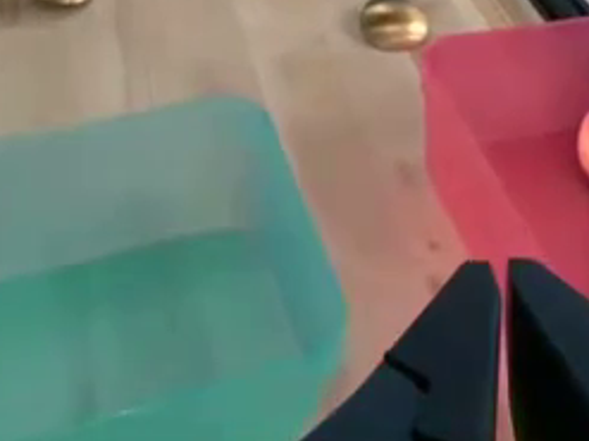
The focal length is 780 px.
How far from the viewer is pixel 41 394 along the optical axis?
0.309 metres

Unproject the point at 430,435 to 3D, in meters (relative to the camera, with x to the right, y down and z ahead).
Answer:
(0.011, 0.017, 0.061)

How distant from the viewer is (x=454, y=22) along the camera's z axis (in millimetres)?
466

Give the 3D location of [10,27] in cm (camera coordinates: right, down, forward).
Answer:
(-15.8, -11.1, 46.5)

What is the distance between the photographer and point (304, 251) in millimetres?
290

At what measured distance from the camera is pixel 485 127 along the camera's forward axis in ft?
1.240

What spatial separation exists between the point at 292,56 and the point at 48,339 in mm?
207

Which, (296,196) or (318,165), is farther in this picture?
(318,165)

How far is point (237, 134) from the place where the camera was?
0.316m

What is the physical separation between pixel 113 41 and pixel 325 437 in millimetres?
422

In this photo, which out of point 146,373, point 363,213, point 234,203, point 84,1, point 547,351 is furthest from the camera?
point 84,1

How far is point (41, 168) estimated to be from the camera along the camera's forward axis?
0.981 feet

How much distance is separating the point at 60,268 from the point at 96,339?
0.106 ft

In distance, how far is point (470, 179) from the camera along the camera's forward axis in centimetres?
30.8

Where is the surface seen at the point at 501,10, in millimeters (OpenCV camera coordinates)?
(132, -134, 474)

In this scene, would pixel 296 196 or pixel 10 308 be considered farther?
pixel 10 308

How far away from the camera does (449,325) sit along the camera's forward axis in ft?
0.267

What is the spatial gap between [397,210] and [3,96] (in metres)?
0.213

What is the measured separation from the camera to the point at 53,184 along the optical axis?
0.305 metres

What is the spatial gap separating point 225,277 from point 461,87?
0.450 ft

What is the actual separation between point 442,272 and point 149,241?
12.5 cm

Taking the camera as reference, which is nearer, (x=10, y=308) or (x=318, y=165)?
(x=10, y=308)

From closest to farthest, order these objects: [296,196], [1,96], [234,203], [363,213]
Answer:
[296,196] → [234,203] → [363,213] → [1,96]
